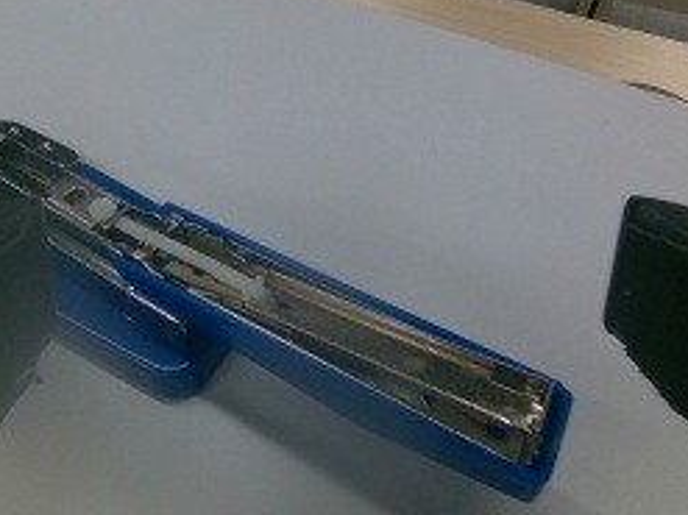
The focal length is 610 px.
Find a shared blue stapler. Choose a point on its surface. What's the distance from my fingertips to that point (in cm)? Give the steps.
Where the fingertips would meet: at (319, 226), depth ≈ 11.2 cm
Shared blue stapler: at (176, 293), depth ≈ 15.6 cm
Forward = object depth - fingertip depth = 15.6 - 11.2 = 4.4 cm
Right of the fingertips ≈ -3.3 cm
Down from the fingertips ≈ 2.1 cm
Distance = sqrt(forward^2 + right^2 + down^2) = sqrt(4.4^2 + (-3.3)^2 + 2.1^2) = 5.9 cm
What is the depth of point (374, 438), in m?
0.157
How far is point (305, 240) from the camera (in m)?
0.207
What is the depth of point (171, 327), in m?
0.164
